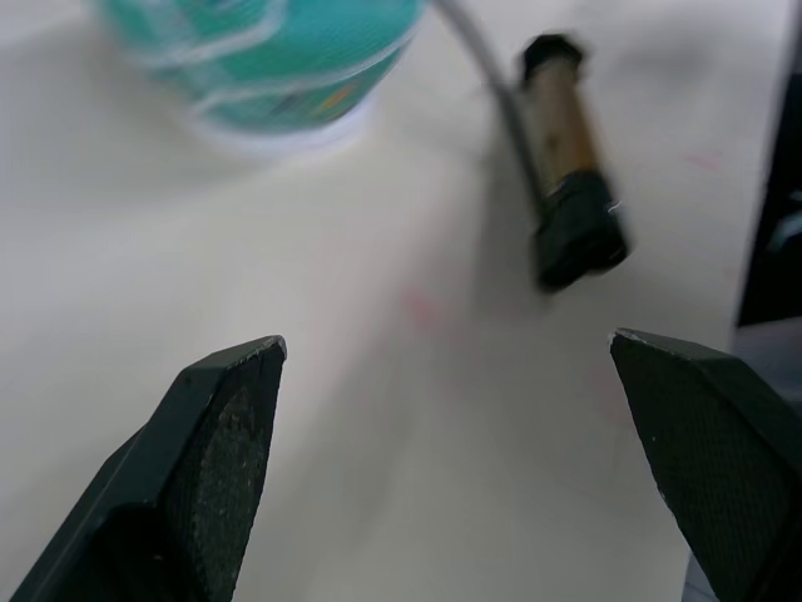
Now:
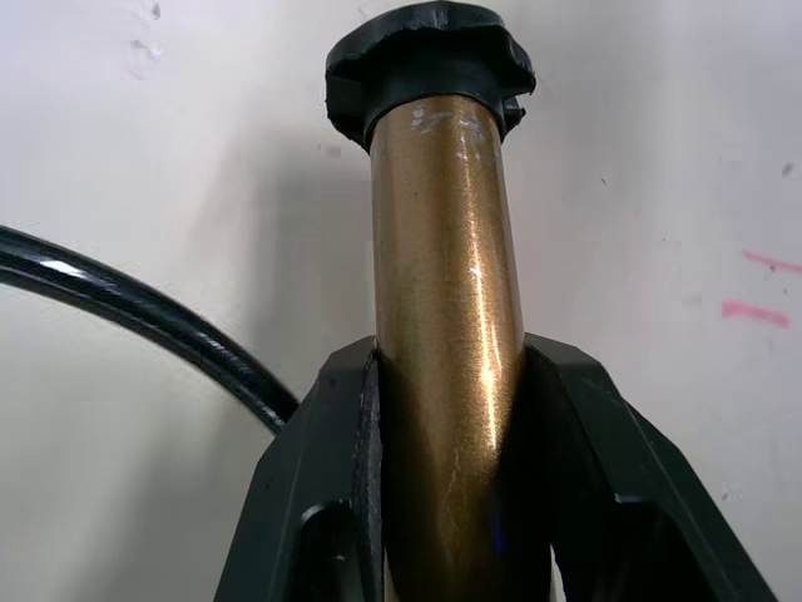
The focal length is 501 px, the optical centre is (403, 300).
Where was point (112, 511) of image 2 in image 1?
[412, 138]
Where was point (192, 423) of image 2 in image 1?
[442, 125]
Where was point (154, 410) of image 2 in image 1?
[430, 119]
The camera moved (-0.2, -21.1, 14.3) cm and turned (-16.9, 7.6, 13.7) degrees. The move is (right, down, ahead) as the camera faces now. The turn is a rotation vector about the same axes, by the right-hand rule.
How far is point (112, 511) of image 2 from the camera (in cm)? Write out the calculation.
Match in image 1: (412, 138)
Lens distortion: small
With the camera's turn undone = (412, 138) rotated by (16.9, -7.6, -13.7) degrees = (276, -39)
Parallax in y = -39 − 511 = -550 px
Pixels from centre = -39 − 300 = -339 px
Depth = (focal length × move down − pixels from centre × move ahead) ÷ parallax = (501 × (-21.1) − (-339) × 14.3) ÷ (-550) = (-10571.1 − (-4847.7)) ÷ (-550) = -5723.4 ÷ (-550) = 10.4 cm
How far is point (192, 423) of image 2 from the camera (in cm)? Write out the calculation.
Match in image 1: (442, 125)
Lens distortion: small
With the camera's turn undone = (442, 125) rotated by (16.9, -7.6, -13.7) degrees = (307, -63)
Parallax in y = -63 − 423 = -486 px
Pixels from centre = -63 − 300 = -363 px
Depth = (focal length × move down − pixels from centre × move ahead) ÷ parallax = (501 × (-21.1) − (-363) × 14.3) ÷ (-486) = (-10571.1 − (-5190.9)) ÷ (-486) = -5380.2 ÷ (-486) = 11.1 cm
